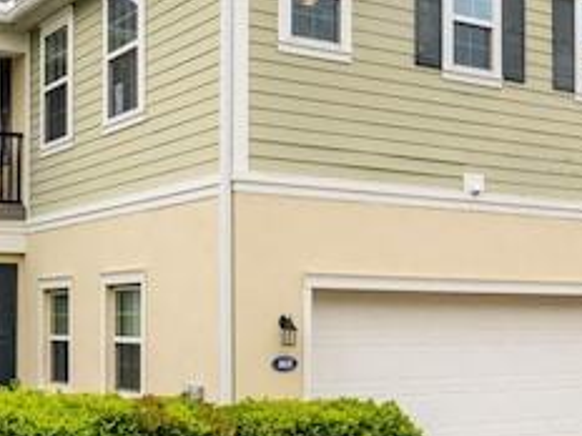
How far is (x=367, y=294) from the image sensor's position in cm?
1162

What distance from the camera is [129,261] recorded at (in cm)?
1222

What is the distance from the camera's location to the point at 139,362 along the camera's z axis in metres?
12.2

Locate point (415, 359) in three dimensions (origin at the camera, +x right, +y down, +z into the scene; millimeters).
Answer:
(1242, 1414, 12030)

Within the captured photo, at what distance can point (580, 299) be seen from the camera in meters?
13.5

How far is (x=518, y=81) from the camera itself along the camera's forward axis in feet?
41.8

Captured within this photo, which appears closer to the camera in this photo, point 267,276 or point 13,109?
point 267,276

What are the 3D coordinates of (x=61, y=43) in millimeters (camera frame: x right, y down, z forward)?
(-2849, -2160, 14346)

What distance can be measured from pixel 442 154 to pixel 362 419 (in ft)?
11.8

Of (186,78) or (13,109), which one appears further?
(13,109)

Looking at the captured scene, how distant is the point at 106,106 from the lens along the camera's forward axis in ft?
42.4

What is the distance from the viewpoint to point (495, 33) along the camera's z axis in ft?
41.2

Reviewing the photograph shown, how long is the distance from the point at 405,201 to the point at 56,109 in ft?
16.3

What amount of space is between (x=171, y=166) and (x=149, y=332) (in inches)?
66.1

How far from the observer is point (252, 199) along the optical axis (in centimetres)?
1055

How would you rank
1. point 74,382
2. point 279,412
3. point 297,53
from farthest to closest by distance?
point 74,382 > point 297,53 > point 279,412

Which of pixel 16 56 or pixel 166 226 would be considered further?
pixel 16 56

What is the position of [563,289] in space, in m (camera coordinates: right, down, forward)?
(2.97, 0.77, 13.12)

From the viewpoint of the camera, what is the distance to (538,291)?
1288cm

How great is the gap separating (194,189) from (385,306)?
2301 mm

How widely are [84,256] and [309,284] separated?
351cm

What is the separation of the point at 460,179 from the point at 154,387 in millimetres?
3751

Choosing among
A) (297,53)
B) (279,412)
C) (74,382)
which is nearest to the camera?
(279,412)
